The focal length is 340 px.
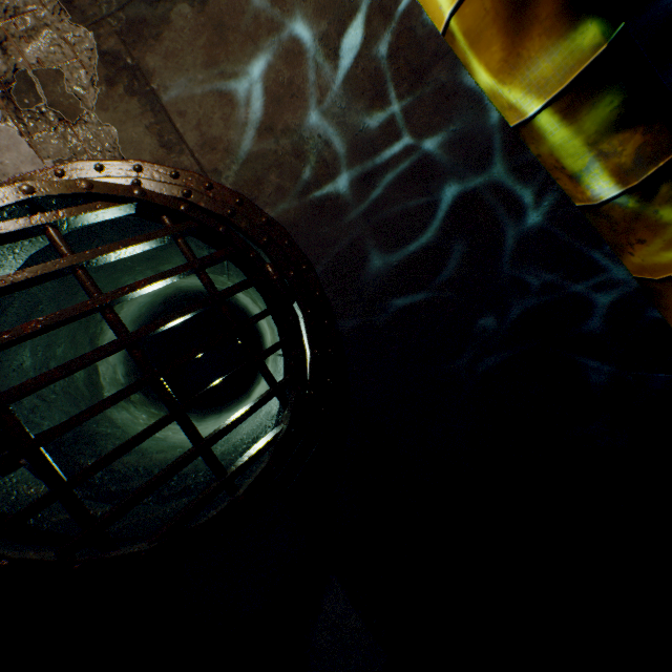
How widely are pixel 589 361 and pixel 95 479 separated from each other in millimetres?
4381

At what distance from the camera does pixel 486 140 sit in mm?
2189

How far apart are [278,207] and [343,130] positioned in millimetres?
790

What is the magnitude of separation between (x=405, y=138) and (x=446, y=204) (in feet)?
1.85

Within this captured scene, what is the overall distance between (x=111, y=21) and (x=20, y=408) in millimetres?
3393

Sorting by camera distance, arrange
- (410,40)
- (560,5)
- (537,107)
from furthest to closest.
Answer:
(410,40)
(537,107)
(560,5)

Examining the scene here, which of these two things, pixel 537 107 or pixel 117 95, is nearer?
pixel 537 107

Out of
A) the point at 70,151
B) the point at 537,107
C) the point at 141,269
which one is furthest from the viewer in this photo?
the point at 141,269

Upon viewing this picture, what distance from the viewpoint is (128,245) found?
94.0 inches

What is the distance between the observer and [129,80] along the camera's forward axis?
108 inches

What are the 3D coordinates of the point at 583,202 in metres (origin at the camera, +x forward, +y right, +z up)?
(1.50, 1.11, 0.60)

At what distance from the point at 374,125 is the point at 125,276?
3.77m

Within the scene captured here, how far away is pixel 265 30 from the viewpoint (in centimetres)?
257

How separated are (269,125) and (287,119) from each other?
0.16m

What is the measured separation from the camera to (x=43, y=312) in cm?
342

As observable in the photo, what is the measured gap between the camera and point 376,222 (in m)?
2.76

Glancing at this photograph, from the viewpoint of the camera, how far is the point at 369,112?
250cm

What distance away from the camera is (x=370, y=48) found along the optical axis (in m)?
2.34

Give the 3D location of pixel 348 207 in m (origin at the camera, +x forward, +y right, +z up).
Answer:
(2.79, 0.10, 1.07)

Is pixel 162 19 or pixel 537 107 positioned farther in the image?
pixel 162 19

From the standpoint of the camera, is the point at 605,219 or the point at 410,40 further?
the point at 410,40

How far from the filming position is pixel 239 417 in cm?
255

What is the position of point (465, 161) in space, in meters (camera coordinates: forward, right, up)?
(2.32, 0.89, 1.21)
